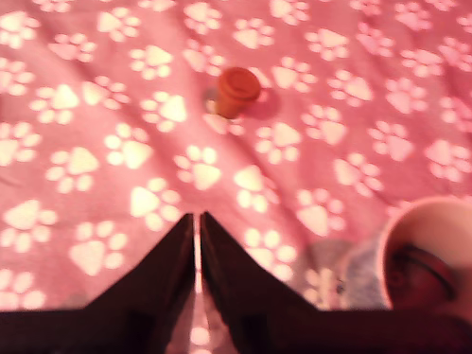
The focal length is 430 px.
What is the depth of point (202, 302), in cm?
25.1
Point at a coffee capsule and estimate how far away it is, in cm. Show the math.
Pixel: (237, 90)
Opposite edges: (216, 109), (252, 73)
Apparent size = √((252 - 216)² + (109 - 73)²) = 51 px
True size ≈ 3.5 cm
Distance = focal length · true size / apparent size = 430 · 3.5 / 51 = 29.5 cm
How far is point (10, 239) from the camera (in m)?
0.254
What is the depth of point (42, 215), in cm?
26.2
